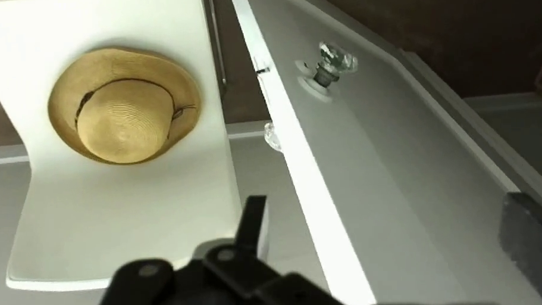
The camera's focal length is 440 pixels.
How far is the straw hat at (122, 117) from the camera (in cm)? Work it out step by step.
True span ≈ 23.3 cm
Opposite edges: (115, 163), (133, 49)
Span in pixels = √((133 - 115)² + (163 - 49)²) = 115 px
Depth = focal length · true span / span in pixels = 440 · 23.3 / 115 = 89.1 cm
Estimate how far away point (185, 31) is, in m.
0.884
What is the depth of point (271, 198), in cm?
133.0
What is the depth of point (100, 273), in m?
0.817
